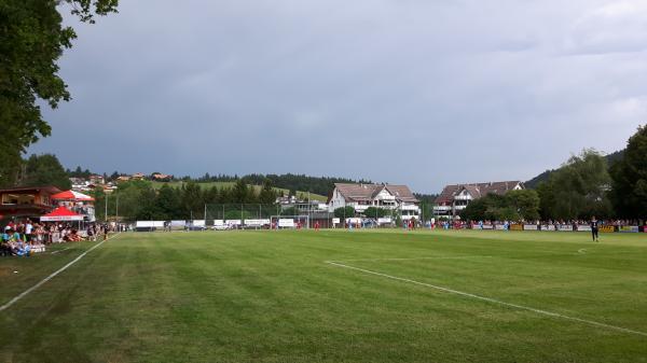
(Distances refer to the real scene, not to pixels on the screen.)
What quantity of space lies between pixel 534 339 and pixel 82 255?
80.7 feet

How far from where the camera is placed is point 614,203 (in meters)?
77.8

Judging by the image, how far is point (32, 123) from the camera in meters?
22.2

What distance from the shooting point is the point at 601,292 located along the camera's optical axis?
12508mm

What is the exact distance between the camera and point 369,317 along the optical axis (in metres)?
9.51

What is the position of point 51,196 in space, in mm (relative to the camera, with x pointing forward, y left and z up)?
(54062, 28956, -1605)

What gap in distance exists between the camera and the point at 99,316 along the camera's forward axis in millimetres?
9828

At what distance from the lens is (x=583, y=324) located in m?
8.80

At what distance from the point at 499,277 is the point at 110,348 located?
38.8 feet

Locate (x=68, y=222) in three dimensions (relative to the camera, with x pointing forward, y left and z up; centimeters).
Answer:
(7644, 3835, -616)

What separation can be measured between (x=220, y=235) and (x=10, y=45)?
126 ft

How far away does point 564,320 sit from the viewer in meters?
9.16

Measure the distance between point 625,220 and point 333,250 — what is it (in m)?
67.0

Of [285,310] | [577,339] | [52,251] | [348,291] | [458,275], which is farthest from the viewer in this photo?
[52,251]

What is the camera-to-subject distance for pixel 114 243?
38.3m

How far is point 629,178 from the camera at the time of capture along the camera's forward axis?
2928 inches

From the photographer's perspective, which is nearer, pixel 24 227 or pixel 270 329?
pixel 270 329

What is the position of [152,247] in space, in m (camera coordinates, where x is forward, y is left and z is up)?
(32.22, 10.83, -4.17)

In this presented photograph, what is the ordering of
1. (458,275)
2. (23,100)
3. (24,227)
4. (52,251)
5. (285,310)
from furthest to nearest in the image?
(24,227) > (52,251) > (23,100) > (458,275) > (285,310)

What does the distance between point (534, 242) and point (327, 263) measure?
69.4 feet

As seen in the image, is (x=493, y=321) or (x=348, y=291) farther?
(x=348, y=291)

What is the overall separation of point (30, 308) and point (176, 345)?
5.31 m

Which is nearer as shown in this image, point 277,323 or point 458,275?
point 277,323
